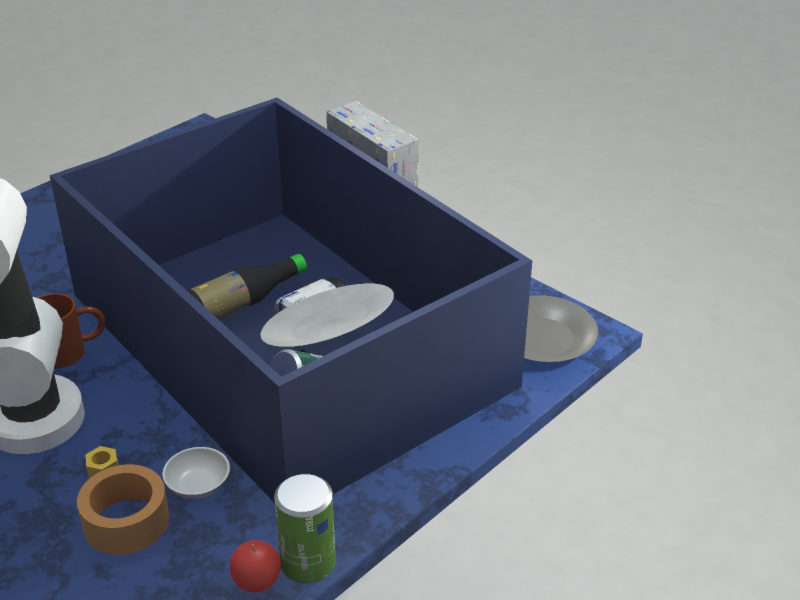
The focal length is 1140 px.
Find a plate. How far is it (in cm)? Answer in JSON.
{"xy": [558, 330], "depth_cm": 172.7}
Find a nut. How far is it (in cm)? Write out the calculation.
Pixel: (100, 457)
Endpoints: (86, 465), (115, 452)
Size in the image = √((115 − 86)² + (465 − 452)²) = 32 px
True size ≈ 4.0 cm
Distance from the camera = focal length × true size / size in the image = 1140 × 4.0 / 32 = 142.5 cm
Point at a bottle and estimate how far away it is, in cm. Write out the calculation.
Pixel: (245, 286)
Endpoints: (243, 267), (257, 301)
Size in the image = √((257 − 243)² + (301 − 267)²) = 37 px
True size ≈ 5.7 cm
Distance from the camera = focal length × true size / size in the image = 1140 × 5.7 / 37 = 175.6 cm
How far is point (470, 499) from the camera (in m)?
2.60
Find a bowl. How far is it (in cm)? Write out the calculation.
Pixel: (196, 472)
Endpoints: (163, 473), (228, 473)
Size in the image = 228 − 163 = 65 px
True size ≈ 8.3 cm
Distance from the camera = focal length × true size / size in the image = 1140 × 8.3 / 65 = 145.6 cm
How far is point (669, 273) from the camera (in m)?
3.32
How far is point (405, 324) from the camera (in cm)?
139.1
